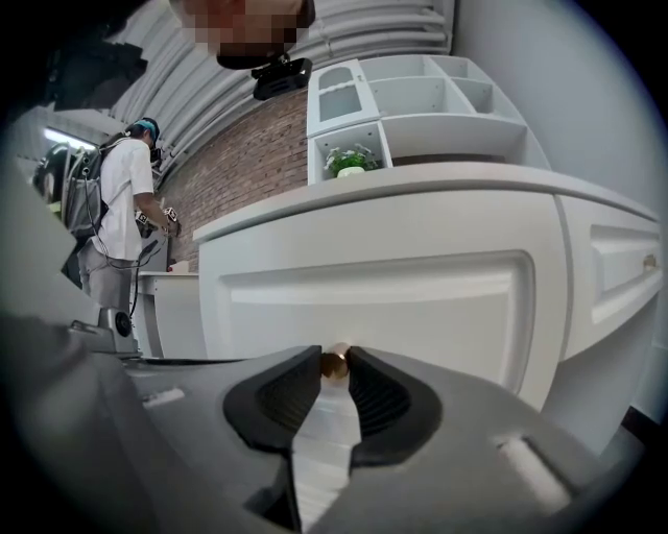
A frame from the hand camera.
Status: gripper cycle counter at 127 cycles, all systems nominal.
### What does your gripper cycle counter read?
127 cycles

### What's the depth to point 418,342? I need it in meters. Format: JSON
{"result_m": 0.104}

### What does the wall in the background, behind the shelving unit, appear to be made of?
Brick, or a brick-look covering

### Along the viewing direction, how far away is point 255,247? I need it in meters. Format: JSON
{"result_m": 0.132}

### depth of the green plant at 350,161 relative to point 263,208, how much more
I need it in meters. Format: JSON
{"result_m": 0.396}

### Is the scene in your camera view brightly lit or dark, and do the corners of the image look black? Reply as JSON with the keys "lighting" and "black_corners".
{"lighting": "bright", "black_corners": true}

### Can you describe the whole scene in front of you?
My gripper's dark jaws are closed around a small gold-coloured knob on a white piece of furniture with panelled fronts. White shelves holding a potted plant stand on top of it. To the left, a person in a white shirt wearing a backpack stands at a white table.

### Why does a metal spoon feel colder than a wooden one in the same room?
Metal conducts heat away from your hand faster than wood does, so it feels colder even at the same temperature.

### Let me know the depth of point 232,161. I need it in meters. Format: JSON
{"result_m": 1.123}

